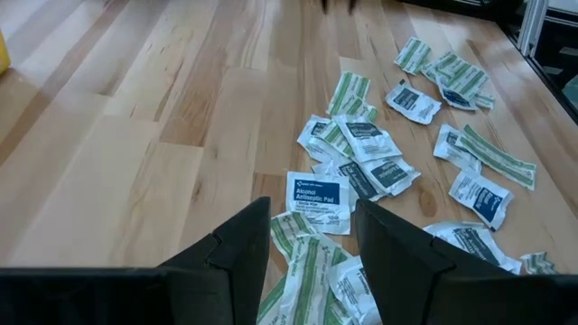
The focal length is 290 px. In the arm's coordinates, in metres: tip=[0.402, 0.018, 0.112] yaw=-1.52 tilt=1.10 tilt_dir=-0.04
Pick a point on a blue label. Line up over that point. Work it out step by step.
Blue label: at (312, 190)
Spot straight below the gripper: (280, 301)
Gap right in the picture ≈ 0.023 m
Gap up in the picture ≈ 0.086 m
Picture right, in the arm's axes = (cos(yaw), sin(yaw)) = (cos(-1.52), sin(-1.52)) = (0.051, -0.999)
Picture up, in the arm's axes = (-sin(yaw), cos(yaw)) = (0.999, 0.051)
Move = gap right × picture right + gap up × picture up = 0.023 × (0.051, -0.999) + 0.086 × (0.999, 0.051) = (0.087, -0.019) m
Target = tip + move = (0.402, 0.018) + (0.087, -0.019) = (0.489, -0.001) m
Distance to move = √(0.087² + (-0.019)²) = 0.089 m
Lined up before moving (within 0.02 m)? 0.089 ≥ 0.02, so no
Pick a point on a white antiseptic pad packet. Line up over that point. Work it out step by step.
White antiseptic pad packet: at (474, 190)
Spot straight below the gripper: (280, 301)
Gap right in the picture ≈ 0.180 m
Gap up in the picture ≈ 0.105 m
Picture right, in the arm's axes = (cos(yaw), sin(yaw)) = (cos(-1.52), sin(-1.52)) = (0.051, -0.999)
Picture up, in the arm's axes = (-sin(yaw), cos(yaw)) = (0.999, 0.051)
Move = gap right × picture right + gap up × picture up = 0.180 × (0.051, -0.999) + 0.105 × (0.999, 0.051) = (0.114, -0.174) m
Target = tip + move = (0.402, 0.018) + (0.114, -0.174) = (0.516, -0.156) m
Distance to move = √(0.114² + (-0.174)²) = 0.208 m
Lined up before moving (within 0.02 m)? 0.208 ≥ 0.02, so no
